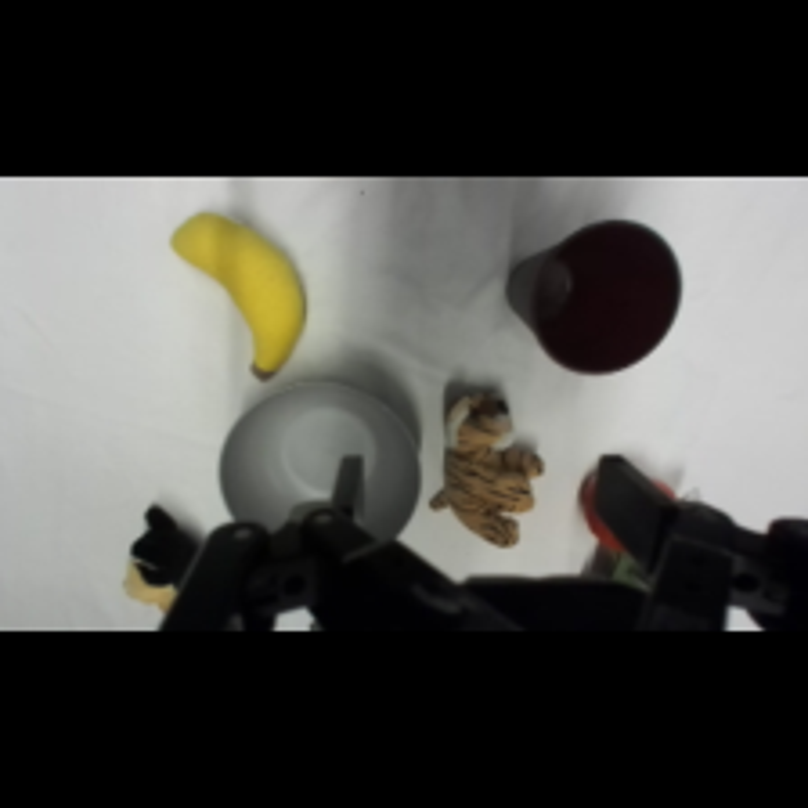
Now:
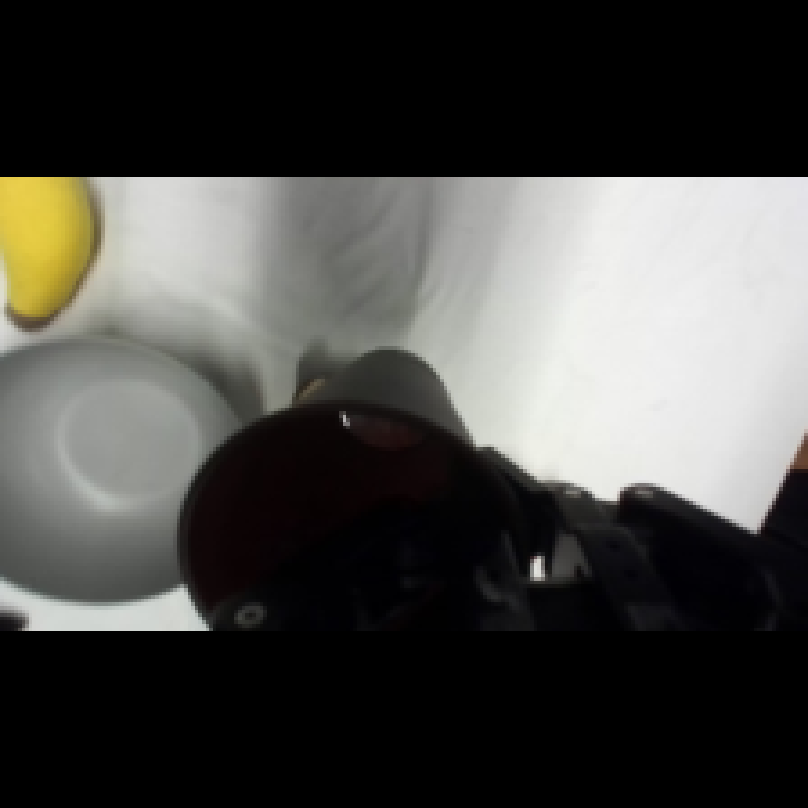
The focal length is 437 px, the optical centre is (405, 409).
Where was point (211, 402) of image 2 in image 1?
[384, 421]
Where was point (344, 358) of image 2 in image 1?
[481, 379]
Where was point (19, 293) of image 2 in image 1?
[262, 357]
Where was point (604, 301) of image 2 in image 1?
[722, 302]
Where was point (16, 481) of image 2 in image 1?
[261, 484]
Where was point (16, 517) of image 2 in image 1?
[263, 508]
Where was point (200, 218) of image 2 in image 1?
[370, 286]
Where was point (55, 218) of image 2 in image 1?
[286, 305]
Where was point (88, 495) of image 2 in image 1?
[302, 493]
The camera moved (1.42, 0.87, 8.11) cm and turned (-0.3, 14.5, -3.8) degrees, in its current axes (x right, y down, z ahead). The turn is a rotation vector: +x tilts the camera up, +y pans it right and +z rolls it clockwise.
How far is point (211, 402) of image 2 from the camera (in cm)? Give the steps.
Same point in image 1: (384, 421)
Lens distortion: small
With the camera's turn undone = (384, 421) rotated by (0.3, -14.5, 3.8) degrees = (269, 414)
Shift in x = 269 - 211 = 58 px
Pixels from centre = 269 - 405 = -136 px
Depth = (focal length · move right - pixels from centre · move ahead) / shift = (437 · 1.42 - (-136) · 8.11) / 58 = (620.54 - (-1102.96)) / 58 = 1723.5 / 58 = 29.7 cm
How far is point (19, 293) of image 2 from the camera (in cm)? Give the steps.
Same point in image 1: (262, 357)
Lens distortion: small
With the camera's turn undone = (262, 357) rotated by (0.3, -14.5, 3.8) degrees = (130, 333)
Shift in x = 130 - 19 = 111 px
Pixels from centre = 130 - 405 = -275 px
Depth = (focal length · move right - pixels from centre · move ahead) / shift = (437 · 1.42 - (-275) · 8.11) / 111 = (620.54 - (-2230.25)) / 111 = 2850.79 / 111 = 25.7 cm
